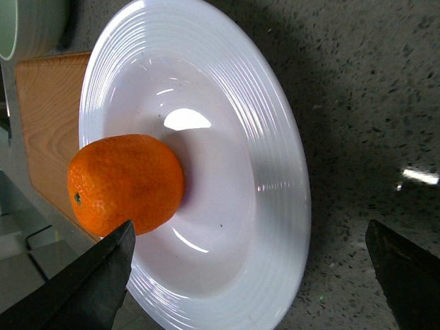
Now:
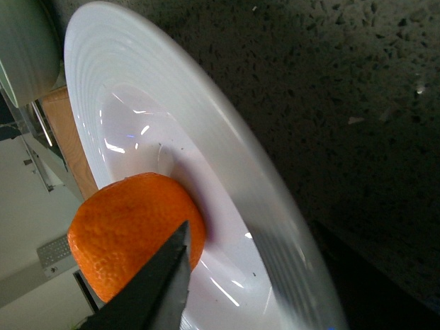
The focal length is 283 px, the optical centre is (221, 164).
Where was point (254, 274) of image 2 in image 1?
[221, 225]
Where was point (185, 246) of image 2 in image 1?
on the gripper
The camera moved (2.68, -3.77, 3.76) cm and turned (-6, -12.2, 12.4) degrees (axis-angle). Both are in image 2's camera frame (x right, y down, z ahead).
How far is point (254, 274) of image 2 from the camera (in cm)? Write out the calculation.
Match in image 1: (221, 225)
Lens distortion: small
Without the rotation = (221, 225) rotated by (6, 12.2, -12.4) degrees = (291, 188)
Disparity in y = 188 − 274 = -86 px
Pixels from centre = 188 − 164 = 24 px
Depth = (focal length × move down − pixels from centre × move ahead) / disparity = (283 × (-3.77) − 24 × 3.76) / (-86) = (-1066.91 − 90.24) / (-86) = -1157.15 / (-86) = 13.5 cm
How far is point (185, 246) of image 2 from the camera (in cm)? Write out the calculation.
Match in image 1: it moves with the camera, so can't triangulate
Depth by eye ≈ 8.7 cm
